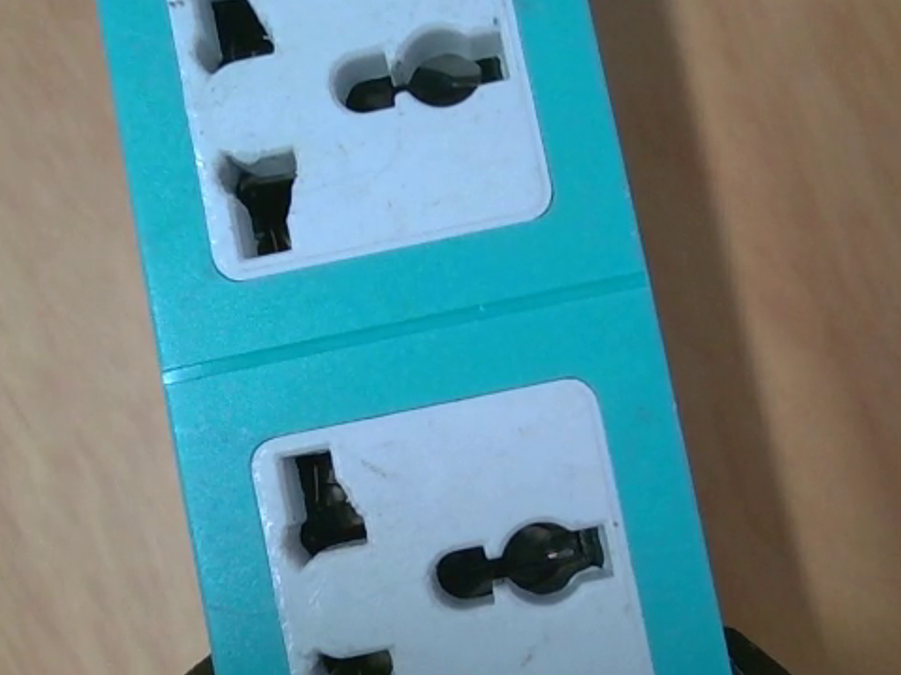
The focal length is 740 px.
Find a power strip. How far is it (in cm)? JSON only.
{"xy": [463, 621], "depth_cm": 6.9}
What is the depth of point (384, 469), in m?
0.070
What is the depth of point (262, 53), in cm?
7.9
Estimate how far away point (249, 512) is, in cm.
7.0
